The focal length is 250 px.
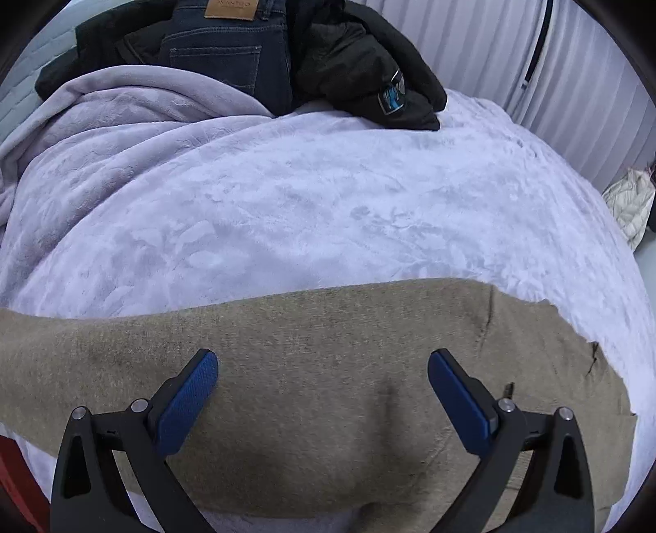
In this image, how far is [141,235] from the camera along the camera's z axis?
7.21 inches

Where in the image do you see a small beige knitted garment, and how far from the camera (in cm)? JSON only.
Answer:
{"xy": [312, 386], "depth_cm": 13.3}

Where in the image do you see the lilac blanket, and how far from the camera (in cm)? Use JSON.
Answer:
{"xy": [312, 205], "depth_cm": 23.0}

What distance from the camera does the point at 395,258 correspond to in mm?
208

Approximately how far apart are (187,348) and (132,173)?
0.819ft

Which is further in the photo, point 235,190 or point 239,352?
point 235,190

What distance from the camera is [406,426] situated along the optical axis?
0.408 feet

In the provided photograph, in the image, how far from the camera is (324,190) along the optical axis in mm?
248

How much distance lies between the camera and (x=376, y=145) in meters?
0.334

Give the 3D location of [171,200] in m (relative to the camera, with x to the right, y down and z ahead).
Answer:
(-0.150, -0.080, 0.211)

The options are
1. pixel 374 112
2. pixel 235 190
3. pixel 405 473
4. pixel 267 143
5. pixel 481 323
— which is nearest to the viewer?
pixel 405 473

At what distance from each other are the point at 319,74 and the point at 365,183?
0.234m

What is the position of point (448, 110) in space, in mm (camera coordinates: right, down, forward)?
(395, -527, 575)

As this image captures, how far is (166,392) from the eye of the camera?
73mm

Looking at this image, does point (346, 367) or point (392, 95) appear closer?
point (346, 367)

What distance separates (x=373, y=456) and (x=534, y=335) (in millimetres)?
186

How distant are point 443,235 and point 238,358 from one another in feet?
0.713

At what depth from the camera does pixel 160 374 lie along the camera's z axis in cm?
12.3

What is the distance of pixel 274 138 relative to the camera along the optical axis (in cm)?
30.4
